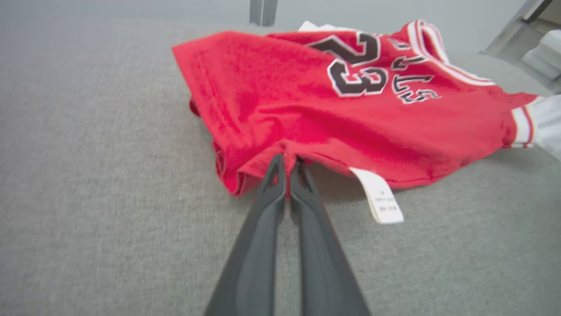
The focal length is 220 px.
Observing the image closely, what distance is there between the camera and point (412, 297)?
0.135 metres

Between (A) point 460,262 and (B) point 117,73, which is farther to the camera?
(B) point 117,73

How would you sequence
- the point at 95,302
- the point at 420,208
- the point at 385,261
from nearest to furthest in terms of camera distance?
the point at 95,302, the point at 385,261, the point at 420,208

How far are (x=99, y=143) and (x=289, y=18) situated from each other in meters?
0.645

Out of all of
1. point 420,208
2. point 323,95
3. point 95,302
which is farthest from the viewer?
point 323,95

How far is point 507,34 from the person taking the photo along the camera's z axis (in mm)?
858

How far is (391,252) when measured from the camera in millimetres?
147

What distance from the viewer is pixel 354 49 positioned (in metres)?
0.229

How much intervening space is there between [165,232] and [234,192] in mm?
49

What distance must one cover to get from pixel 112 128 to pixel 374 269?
0.726 ft

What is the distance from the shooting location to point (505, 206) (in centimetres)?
18.6

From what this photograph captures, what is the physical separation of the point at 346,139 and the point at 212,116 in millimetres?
106

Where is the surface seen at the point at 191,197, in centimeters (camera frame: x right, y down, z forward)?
(-6.1, 3.2, 14.5)

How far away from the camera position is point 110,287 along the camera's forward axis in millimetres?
111

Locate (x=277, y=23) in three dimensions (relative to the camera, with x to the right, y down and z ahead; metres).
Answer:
(-0.010, -0.381, 0.638)

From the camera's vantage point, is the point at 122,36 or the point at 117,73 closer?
the point at 117,73

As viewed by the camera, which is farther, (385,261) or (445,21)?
(445,21)

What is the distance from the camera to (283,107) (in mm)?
169

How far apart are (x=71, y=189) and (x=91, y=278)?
0.061 metres

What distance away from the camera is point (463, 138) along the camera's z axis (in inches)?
7.58

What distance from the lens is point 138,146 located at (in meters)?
0.161

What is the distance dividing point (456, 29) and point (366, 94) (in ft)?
2.974

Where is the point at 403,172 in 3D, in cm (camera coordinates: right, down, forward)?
(10.3, 1.9, 17.8)
